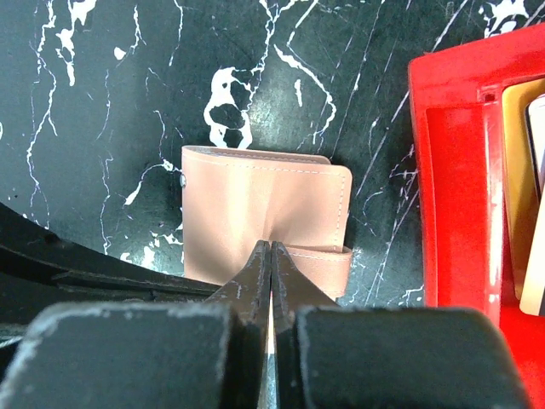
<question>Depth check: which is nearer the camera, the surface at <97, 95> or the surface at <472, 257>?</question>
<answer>The surface at <472, 257>.</answer>
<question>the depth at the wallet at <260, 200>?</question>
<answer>15.1 centimeters.</answer>
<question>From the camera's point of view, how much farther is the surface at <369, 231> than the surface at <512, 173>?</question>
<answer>3.0 centimeters.</answer>
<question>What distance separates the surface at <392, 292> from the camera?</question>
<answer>16.3 centimeters.</answer>
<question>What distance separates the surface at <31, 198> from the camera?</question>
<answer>21.0 centimeters.</answer>
